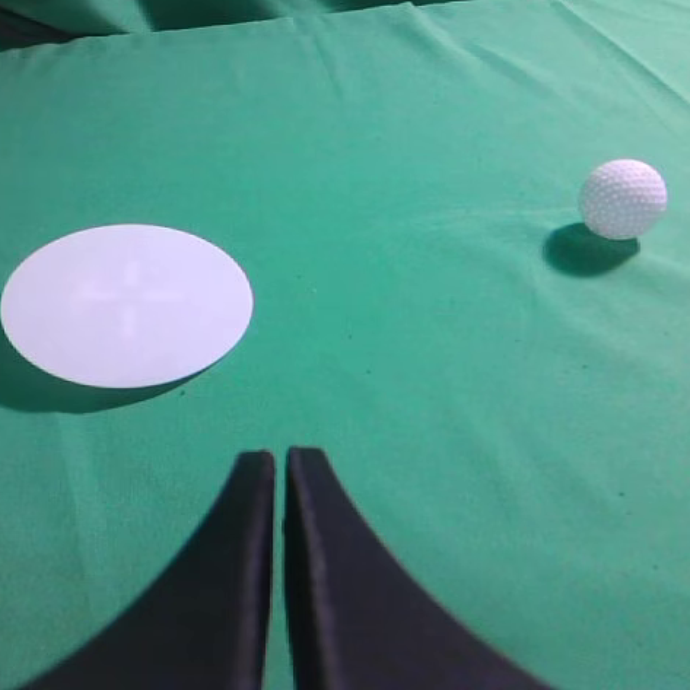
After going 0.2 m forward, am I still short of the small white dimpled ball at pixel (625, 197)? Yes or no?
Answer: Yes.
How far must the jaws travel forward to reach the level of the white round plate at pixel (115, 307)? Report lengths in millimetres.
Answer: Around 223 mm forward.
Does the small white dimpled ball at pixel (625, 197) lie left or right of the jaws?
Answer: Right.
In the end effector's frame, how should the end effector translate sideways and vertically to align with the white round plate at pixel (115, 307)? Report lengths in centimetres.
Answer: Move the gripper 7.8 cm left and 4.7 cm down.
